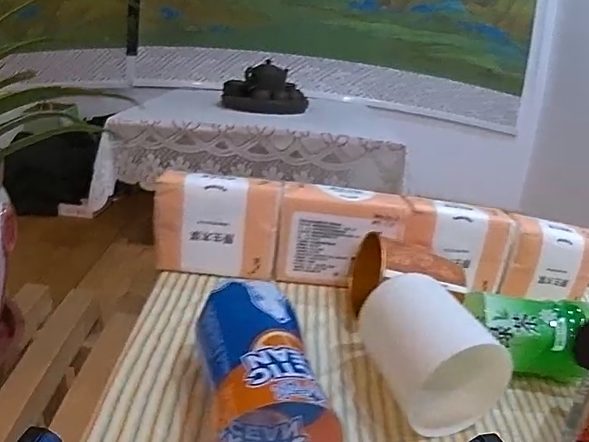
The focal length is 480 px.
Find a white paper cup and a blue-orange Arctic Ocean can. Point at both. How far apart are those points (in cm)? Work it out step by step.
White paper cup: pixel (442, 365), depth ~ 25.8 cm
Blue-orange Arctic Ocean can: pixel (276, 429), depth ~ 22.3 cm
Gap in the image plane ~ 9.7 cm
Depth gap = 25.8 - 22.3 = 3.5 cm
Total distance = sqrt(gap in the image plane**2 + depth gap**2) = sqrt(9.7**2 + 3.5**2) = 10.3 cm
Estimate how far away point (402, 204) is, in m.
0.42
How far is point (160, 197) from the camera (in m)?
0.42
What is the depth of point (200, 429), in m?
0.28
